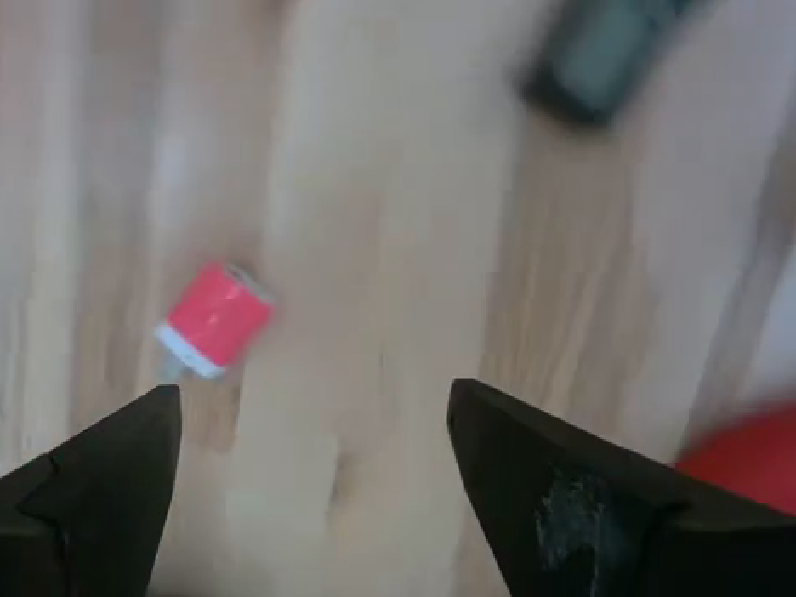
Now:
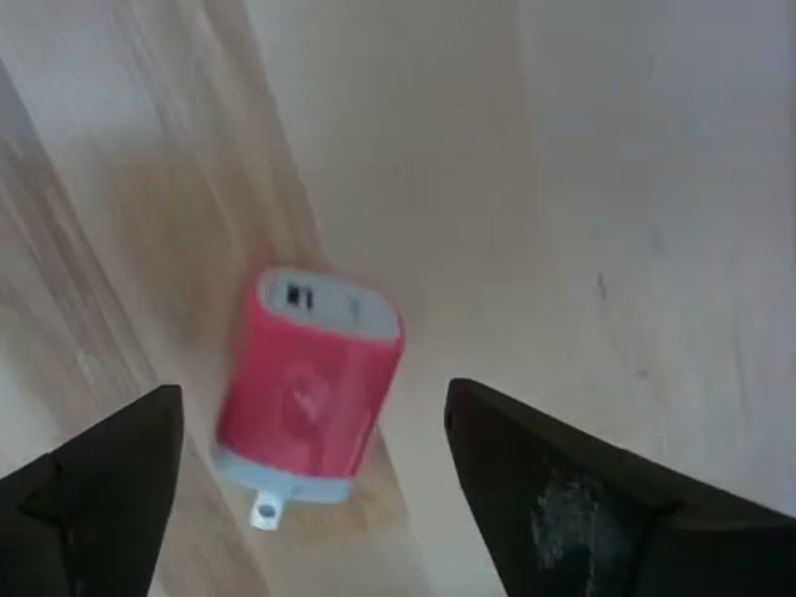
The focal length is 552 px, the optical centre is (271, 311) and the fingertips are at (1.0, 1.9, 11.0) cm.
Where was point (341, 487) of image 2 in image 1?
[212, 369]
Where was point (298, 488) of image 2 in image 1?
[190, 357]
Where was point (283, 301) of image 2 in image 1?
[226, 271]
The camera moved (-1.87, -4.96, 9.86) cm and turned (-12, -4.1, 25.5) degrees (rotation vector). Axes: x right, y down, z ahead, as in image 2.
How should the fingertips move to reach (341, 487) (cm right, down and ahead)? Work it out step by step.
Same point in image 1: (212, 369)
Lens distortion: small
With the camera's turn undone = (212, 369) rotated by (12, 4.1, -25.5) degrees = (256, 268)
Disparity in y = 268 − 487 = -219 px
Pixels from centre = 268 − 311 = -43 px
Depth = (focal length × move down − pixels from centre × move ahead) / disparity = (552 × (-4.96) − (-43) × 9.86) / (-219) = (-2737.92 − (-423.98)) / (-219) = -2313.94 / (-219) = 10.6 cm
Right of the camera = (x − centre x) × depth / focal length = (341 − 271) × 10.6 / 552 = 1.3 cm
Down from the camera = (y − centre y) × depth / focal length = (487 − 311) × 10.6 / 552 = 3.4 cm
Offset = (right, down, depth) − fingertips = (1.3, 3.4, 10.6) − (1.0, 1.9, 11.0) = (0.3, 1.5, -0.4) cm
Between the fingers? maybe
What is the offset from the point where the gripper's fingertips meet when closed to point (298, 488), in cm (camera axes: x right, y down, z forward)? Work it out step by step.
Same point in image 1: (190, 357)
Lens distortion: small
With the camera's turn undone = (190, 357) rotated by (12, 4.1, -25.5) degrees = (231, 266)
Disparity in y = 266 − 488 = -222 px
Pixels from centre = 266 − 311 = -45 px
Depth = (focal length × move down − pixels from centre × move ahead) / disparity = (552 × (-4.96) − (-45) × 9.86) / (-222) = (-2737.92 − (-443.7)) / (-222) = -2294.22 / (-222) = 10.3 cm
Right of the camera = (x − centre x) × depth / focal length = (298 − 271) × 10.3 / 552 = 0.5 cm
Down from the camera = (y − centre y) × depth / focal length = (488 − 311) × 10.3 / 552 = 3.3 cm
Offset = (right, down, depth) − fingertips = (0.5, 3.3, 10.3) − (1.0, 1.9, 11.0) = (-0.5, 1.4, -0.7) cm
Between the fingers? maybe
